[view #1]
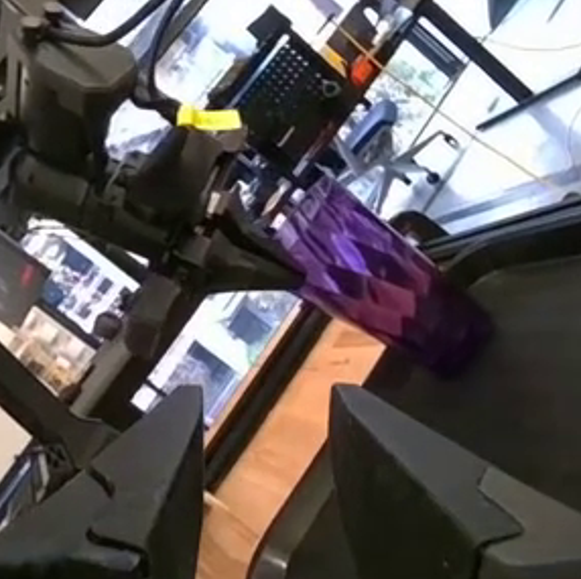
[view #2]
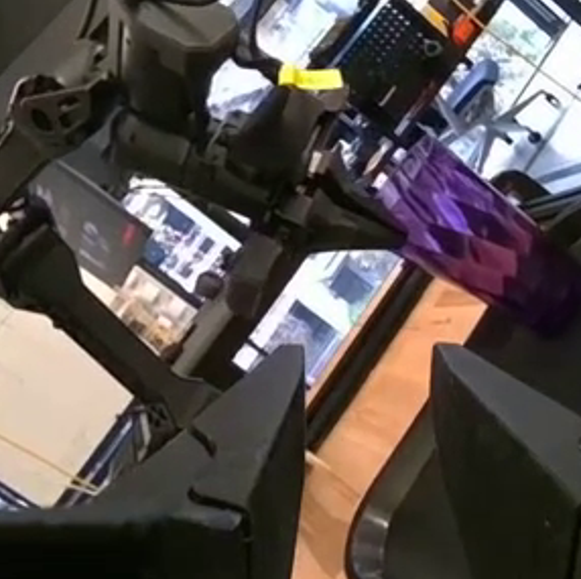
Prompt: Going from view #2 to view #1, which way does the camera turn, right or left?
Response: Right.

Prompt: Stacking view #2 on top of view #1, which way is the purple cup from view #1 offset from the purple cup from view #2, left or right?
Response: Left.

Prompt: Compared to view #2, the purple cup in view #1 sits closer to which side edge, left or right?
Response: Left.

